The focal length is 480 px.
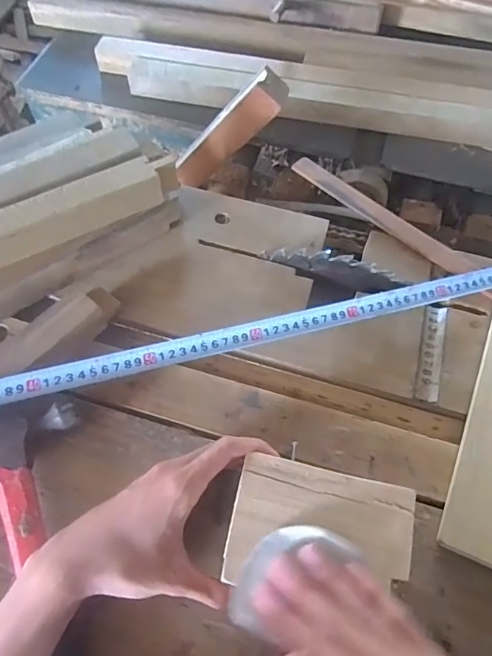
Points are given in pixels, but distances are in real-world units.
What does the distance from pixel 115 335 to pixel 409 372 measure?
0.288 m

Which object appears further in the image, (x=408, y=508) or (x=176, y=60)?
(x=176, y=60)

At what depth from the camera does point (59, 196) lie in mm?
428

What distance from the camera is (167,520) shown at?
0.326m

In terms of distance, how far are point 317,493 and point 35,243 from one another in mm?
324

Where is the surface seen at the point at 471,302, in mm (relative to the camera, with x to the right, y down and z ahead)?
(233, -26, 500)

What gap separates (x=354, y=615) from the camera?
295 mm

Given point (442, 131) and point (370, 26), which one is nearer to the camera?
point (442, 131)

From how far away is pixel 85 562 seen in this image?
30.9 cm

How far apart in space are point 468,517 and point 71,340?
37.0 cm

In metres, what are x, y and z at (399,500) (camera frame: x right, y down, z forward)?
(0.110, 0.124, 0.348)

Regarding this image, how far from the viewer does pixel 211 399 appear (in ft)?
1.453

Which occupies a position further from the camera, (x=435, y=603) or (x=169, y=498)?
(x=435, y=603)

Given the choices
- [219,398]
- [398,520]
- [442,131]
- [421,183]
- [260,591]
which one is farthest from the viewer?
[421,183]

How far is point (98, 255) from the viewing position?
0.497 meters

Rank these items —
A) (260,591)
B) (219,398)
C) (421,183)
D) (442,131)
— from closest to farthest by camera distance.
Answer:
(260,591)
(219,398)
(442,131)
(421,183)

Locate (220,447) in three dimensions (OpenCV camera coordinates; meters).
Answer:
(-0.019, 0.087, 0.351)

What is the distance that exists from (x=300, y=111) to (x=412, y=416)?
1.637 ft

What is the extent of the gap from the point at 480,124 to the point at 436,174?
0.083m

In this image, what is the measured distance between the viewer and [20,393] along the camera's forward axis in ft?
1.331

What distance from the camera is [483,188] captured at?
0.703 metres

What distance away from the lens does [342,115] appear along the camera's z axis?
2.405 feet

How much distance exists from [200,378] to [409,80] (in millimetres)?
580
